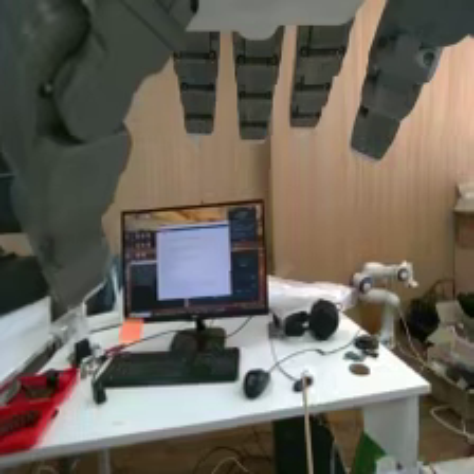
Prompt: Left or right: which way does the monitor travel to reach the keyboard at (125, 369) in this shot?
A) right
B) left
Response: B

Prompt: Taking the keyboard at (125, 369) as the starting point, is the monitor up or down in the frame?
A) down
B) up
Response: B

